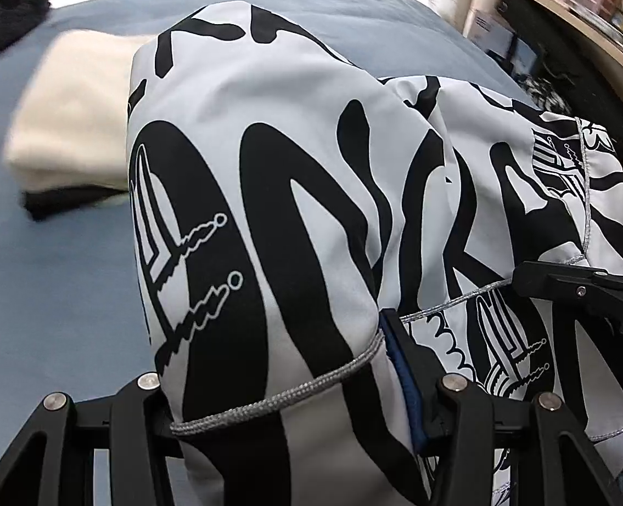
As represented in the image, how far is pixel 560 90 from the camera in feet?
2.08

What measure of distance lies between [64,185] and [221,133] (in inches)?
8.83

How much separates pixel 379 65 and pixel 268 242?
45.6cm

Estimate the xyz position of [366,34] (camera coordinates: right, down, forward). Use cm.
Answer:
(9.8, -37.1, 48.8)

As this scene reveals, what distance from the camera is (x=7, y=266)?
0.18 meters

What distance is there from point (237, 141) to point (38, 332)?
19.9 centimetres

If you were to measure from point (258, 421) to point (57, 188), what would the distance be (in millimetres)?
270

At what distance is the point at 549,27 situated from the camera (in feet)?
1.89

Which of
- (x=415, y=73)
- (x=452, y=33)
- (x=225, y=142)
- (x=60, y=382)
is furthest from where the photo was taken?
(x=452, y=33)

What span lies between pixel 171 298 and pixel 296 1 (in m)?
0.68

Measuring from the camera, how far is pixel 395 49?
47.4 centimetres

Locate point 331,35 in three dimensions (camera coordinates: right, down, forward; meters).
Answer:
(0.036, -0.347, 0.463)

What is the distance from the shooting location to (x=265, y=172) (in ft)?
0.30

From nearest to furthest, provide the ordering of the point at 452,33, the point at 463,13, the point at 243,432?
the point at 243,432 < the point at 452,33 < the point at 463,13

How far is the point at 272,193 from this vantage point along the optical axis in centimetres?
8.9

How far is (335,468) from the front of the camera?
7.0cm

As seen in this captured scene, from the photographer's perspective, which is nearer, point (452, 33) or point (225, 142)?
point (225, 142)

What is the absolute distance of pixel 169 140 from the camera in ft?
0.30

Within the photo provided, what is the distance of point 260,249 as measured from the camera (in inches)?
3.24

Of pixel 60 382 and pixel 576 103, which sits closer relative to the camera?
pixel 60 382

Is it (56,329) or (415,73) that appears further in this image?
(415,73)

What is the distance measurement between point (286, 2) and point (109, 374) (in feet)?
2.18

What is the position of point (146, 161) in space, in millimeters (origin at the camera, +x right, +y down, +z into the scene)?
(-50, -27, 92)
